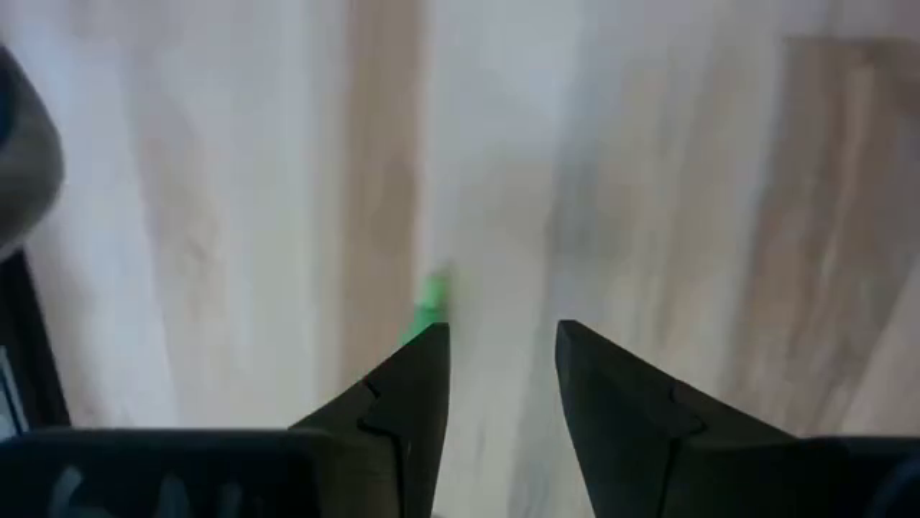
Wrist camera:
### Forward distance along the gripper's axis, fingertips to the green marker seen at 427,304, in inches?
2.1in

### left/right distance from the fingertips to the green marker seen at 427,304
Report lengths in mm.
left by 23mm

